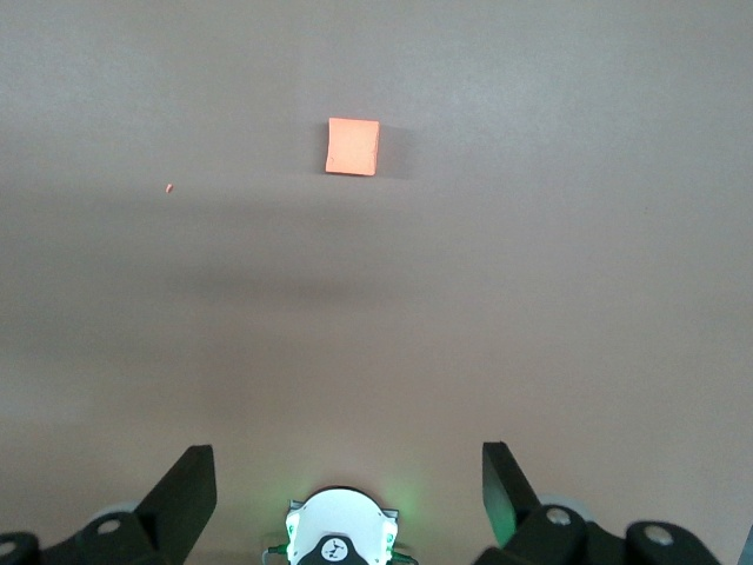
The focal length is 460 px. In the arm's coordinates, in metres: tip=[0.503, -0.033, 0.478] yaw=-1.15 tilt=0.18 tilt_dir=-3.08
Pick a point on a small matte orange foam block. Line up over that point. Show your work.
Small matte orange foam block: at (354, 138)
Where the gripper would land: (390, 228)
Gap right in the image ≈ -0.040 m
Gap up in the image ≈ 0.118 m
Image right, in the arm's axes = (cos(yaw), sin(yaw)) = (cos(-1.15), sin(-1.15)) = (0.408, -0.913)
Image up, in the arm's axes = (-sin(yaw), cos(yaw)) = (0.913, 0.408)
Move = gap right · image right + gap up · image up = -0.040 · (0.408, -0.913) + 0.118 · (0.913, 0.408) = (0.091, 0.085) m
Goal = tip + move = (0.503, -0.033) + (0.091, 0.085) = (0.594, 0.052) m
Length of the move = √(0.091² + 0.085²) = 0.125 m
Lined up before moving (within 0.02 m)? 0.125 ≥ 0.02, so no
